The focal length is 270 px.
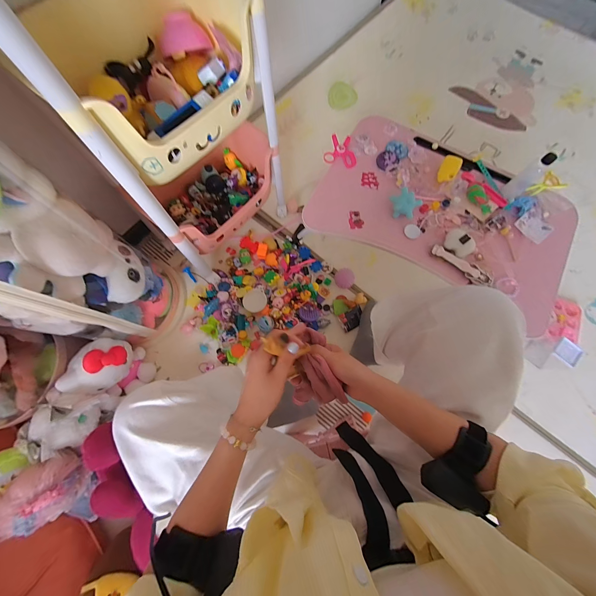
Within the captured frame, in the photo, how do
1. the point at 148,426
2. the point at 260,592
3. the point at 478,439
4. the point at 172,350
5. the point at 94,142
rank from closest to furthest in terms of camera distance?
the point at 260,592
the point at 478,439
the point at 94,142
the point at 148,426
the point at 172,350

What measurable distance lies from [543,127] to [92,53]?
144.7 centimetres

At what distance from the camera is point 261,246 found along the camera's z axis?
86.3cm

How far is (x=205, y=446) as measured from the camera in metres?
0.42

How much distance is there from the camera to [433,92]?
1.12m

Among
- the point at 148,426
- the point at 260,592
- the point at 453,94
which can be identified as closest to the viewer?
the point at 260,592

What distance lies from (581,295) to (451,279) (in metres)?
0.60

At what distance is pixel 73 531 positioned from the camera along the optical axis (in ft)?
2.03

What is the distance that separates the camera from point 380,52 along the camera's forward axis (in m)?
1.13

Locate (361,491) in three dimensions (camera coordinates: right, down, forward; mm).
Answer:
(90, 274, 374)

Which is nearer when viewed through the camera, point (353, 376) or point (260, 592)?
point (260, 592)

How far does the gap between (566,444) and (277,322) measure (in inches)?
34.71

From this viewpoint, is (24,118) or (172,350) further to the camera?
(172,350)

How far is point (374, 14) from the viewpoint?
3.640 ft

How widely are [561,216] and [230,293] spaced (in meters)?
0.87

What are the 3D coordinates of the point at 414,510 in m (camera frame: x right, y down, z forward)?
(0.114, 0.207, 0.258)

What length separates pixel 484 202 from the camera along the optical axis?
24.29 inches

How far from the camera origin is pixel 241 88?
0.51 meters

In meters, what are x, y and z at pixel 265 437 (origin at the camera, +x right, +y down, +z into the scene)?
(-0.057, 0.247, 0.471)

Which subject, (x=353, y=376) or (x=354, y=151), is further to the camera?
(x=354, y=151)

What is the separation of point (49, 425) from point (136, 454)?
304mm

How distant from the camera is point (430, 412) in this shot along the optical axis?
35.2cm

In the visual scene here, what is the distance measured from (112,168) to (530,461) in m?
0.69
